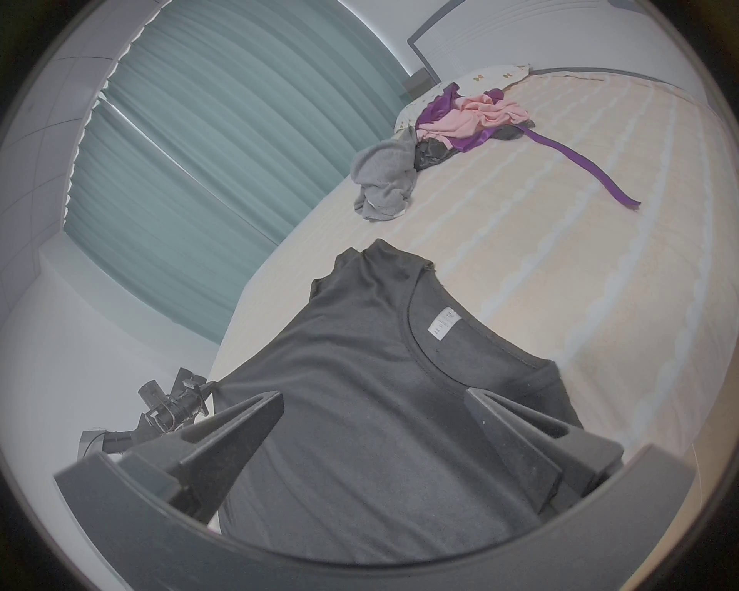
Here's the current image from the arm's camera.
Along the viewing direction, how far away is the spot at column 485, row 284?
18.3 centimeters
Need depth of the spot at column 349, row 274 from the camera.
32.6 centimeters
When you look at this photo, can you tell me which of the two, the spot at column 288, row 167 or the spot at column 193, row 303, is positioned farther away from the camera that took it?
the spot at column 193, row 303
distance camera the spot at column 470, row 399
8.4 centimeters
Tell me the distance between the camera and the spot at column 232, row 202.
130.4 centimeters
Tell me how far into the scene the spot at column 379, row 311 sits, measured from the camera.
25.1 centimeters
